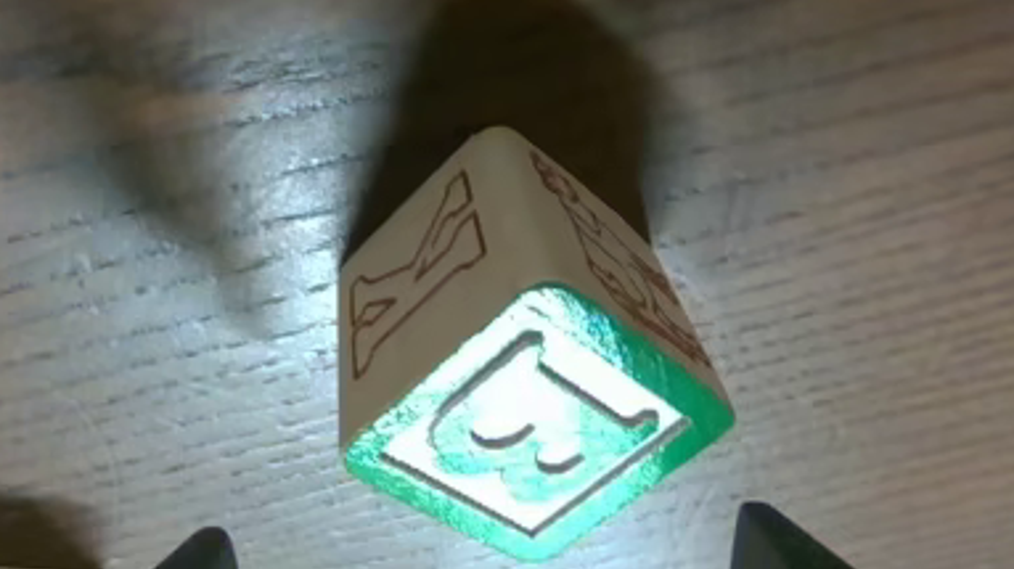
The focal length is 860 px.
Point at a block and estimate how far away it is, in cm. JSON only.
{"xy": [530, 385], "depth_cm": 8.3}
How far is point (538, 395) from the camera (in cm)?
8.4
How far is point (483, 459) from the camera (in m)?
0.09
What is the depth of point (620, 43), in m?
0.09
